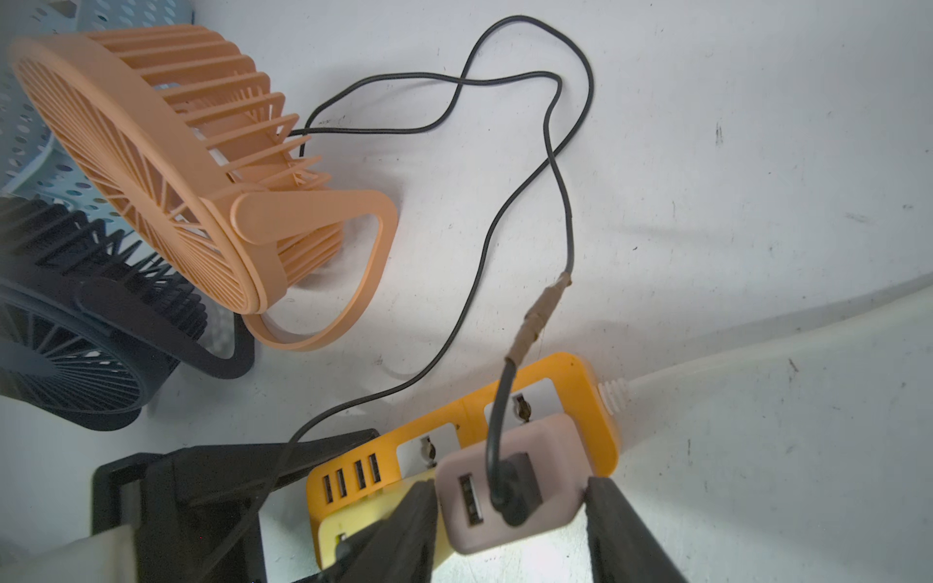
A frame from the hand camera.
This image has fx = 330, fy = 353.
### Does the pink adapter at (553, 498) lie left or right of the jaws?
right

